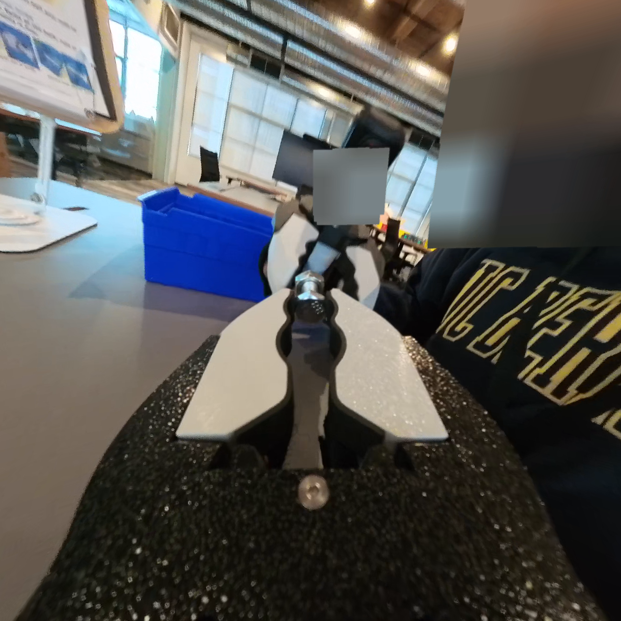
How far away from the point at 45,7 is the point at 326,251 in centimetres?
49.3

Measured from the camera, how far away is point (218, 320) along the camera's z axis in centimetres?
31.7

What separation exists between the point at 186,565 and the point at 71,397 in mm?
194

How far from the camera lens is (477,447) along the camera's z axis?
61 mm

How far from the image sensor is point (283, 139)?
475.8 cm

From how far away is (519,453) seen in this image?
17.3cm

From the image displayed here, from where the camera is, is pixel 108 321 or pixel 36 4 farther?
pixel 36 4

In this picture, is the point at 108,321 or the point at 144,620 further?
the point at 108,321

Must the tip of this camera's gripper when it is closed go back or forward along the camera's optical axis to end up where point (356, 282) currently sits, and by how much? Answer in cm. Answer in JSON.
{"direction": "forward", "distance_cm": 4.2}

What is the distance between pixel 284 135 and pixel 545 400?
222.02 inches

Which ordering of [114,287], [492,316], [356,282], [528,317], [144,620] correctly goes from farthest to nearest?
1. [114,287]
2. [492,316]
3. [528,317]
4. [356,282]
5. [144,620]

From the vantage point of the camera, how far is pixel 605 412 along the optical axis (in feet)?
0.48

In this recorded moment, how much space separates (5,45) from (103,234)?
0.23 meters

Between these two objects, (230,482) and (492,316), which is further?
(492,316)

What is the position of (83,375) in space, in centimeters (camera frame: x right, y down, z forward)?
(-16.7, 4.8, 19.2)

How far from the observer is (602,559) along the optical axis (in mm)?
130

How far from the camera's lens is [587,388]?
0.532 feet

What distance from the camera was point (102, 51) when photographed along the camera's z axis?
15.70 inches

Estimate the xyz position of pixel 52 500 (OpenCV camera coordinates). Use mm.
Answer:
(-125, 92, 126)

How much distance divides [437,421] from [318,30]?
5098 mm

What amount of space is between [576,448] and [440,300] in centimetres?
23.8

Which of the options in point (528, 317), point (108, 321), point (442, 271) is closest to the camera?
point (528, 317)

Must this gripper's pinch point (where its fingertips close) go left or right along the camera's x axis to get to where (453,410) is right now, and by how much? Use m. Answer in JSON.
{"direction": "right", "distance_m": 0.038}

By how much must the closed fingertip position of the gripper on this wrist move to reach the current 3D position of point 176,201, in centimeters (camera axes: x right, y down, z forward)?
(-24.0, -18.6, 32.4)

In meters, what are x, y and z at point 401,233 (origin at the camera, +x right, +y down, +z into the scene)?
(1.538, -1.299, 4.386)

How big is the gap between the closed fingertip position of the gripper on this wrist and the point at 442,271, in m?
0.29

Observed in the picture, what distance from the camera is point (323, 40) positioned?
3.60 metres
